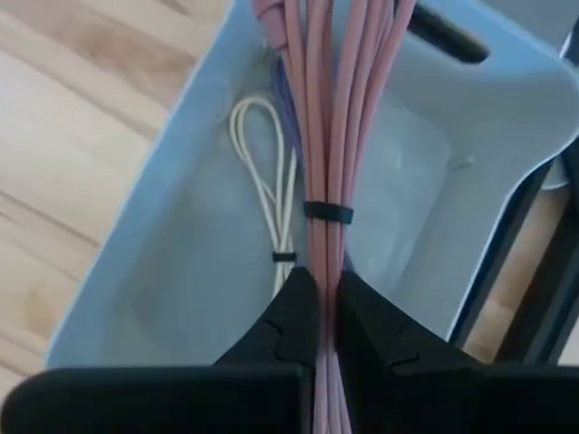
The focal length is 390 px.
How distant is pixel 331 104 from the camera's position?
0.09 m

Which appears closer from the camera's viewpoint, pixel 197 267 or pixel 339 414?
pixel 339 414

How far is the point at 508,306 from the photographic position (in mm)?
229

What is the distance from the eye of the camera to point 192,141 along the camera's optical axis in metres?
0.19

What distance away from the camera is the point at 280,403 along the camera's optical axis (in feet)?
0.12

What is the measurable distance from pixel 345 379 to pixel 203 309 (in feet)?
0.42

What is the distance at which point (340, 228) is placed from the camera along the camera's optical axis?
0.300 ft

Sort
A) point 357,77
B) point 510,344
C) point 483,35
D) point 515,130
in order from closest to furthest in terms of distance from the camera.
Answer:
point 357,77 → point 483,35 → point 515,130 → point 510,344

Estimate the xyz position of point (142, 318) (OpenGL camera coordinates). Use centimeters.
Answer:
(-7.3, -5.0, -19.2)

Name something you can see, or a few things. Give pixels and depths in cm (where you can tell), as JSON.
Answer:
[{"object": "white bin", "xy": [467, 144], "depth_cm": 21.5}, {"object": "black tie", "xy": [329, 213]}, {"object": "pink coiled USB cable", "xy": [325, 109]}, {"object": "thin white cable", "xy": [267, 157]}]

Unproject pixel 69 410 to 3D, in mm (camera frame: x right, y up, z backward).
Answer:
(-21, -18, -36)

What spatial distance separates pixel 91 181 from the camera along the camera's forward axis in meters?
0.19

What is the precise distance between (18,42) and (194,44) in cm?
8.4

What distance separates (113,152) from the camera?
0.635ft

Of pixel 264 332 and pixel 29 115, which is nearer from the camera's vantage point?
pixel 264 332

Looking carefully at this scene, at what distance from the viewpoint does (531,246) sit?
9.13 inches

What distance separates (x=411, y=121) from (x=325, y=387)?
6.77 inches

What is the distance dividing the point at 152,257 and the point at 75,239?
0.04m
